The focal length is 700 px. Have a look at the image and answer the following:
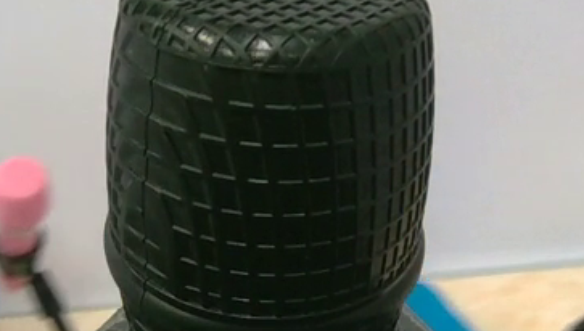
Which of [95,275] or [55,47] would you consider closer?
[55,47]

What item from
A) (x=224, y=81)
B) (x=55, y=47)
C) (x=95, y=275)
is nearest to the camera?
(x=224, y=81)

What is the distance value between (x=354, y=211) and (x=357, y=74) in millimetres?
17

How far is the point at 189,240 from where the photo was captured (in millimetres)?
85

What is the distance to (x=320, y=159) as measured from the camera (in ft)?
0.256

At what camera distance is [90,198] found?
82.4 centimetres

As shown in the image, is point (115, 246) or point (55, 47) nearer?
point (115, 246)

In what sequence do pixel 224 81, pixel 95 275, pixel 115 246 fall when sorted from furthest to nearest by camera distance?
pixel 95 275 → pixel 115 246 → pixel 224 81

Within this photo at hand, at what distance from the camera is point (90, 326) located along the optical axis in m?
0.824

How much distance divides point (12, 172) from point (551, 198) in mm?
521

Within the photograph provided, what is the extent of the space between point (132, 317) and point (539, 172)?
26.39 inches

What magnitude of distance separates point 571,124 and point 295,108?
2.190ft

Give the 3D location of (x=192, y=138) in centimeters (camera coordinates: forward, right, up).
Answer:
(7.8, -1.1, 0.3)

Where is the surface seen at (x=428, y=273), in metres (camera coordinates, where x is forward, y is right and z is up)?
(0.779, 0.153, -0.122)

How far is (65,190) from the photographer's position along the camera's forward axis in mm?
825

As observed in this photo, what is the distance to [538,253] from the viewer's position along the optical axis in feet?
2.473

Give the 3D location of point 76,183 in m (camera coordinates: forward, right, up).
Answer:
(0.820, -0.255, -0.022)

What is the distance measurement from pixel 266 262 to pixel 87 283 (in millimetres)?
854

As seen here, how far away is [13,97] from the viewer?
0.779 m

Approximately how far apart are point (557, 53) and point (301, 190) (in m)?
0.636

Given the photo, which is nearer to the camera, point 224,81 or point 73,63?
point 224,81

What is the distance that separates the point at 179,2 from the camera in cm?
7.8

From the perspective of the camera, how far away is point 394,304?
0.099m
